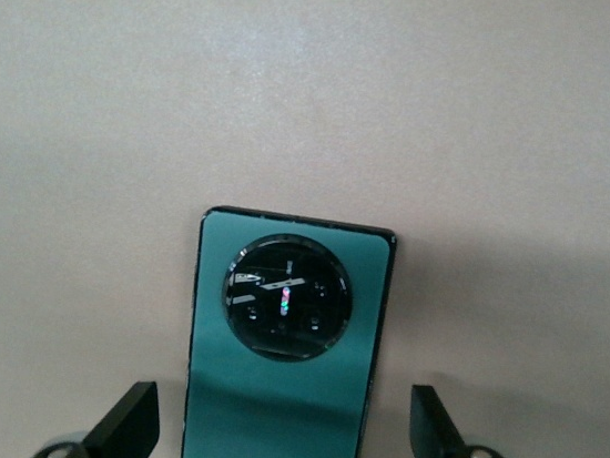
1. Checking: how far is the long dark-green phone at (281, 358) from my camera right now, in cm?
About 16.0 cm
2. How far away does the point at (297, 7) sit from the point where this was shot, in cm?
About 15.5 cm
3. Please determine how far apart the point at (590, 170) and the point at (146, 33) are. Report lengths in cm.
About 16.9 cm
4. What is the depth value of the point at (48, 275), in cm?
About 18.1 cm
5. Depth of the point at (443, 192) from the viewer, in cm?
About 15.6 cm
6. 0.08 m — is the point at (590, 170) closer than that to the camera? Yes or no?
No
